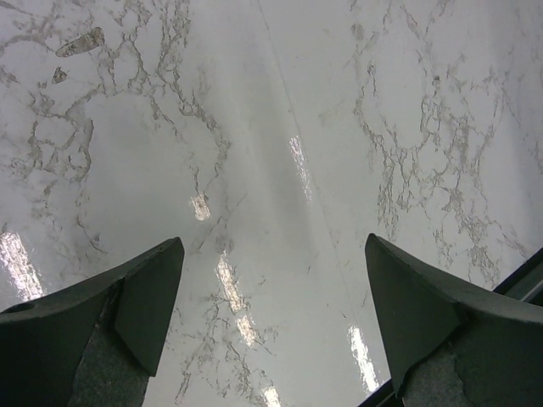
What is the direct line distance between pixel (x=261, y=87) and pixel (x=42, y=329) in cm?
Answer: Just about 19.3 cm.
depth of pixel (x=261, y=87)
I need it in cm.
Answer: 22.2 cm or so.
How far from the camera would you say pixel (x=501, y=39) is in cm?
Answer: Pixel (x=501, y=39) sits about 35.5 cm away.
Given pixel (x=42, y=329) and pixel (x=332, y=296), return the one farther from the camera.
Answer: Probably pixel (x=332, y=296).
